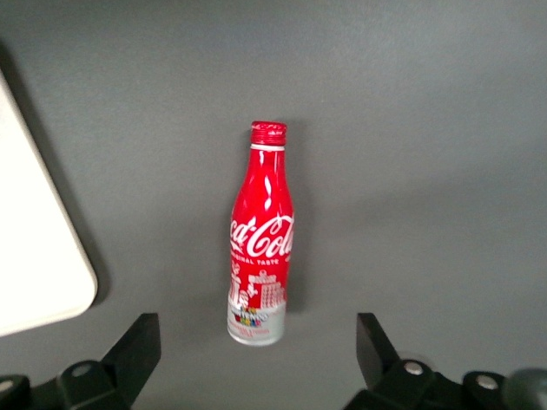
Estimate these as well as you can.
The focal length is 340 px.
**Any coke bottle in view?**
Yes.

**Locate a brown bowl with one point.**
I can't answer that: there isn't a brown bowl in the photo.

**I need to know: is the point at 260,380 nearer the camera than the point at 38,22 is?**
No.

